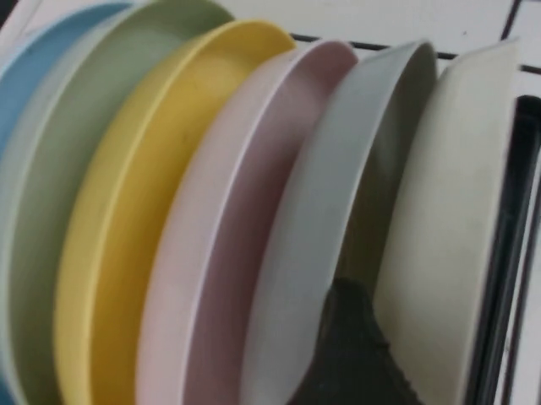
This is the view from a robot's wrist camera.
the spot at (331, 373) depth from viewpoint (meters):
0.07
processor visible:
no
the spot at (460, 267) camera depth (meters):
0.11
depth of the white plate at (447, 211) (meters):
0.12
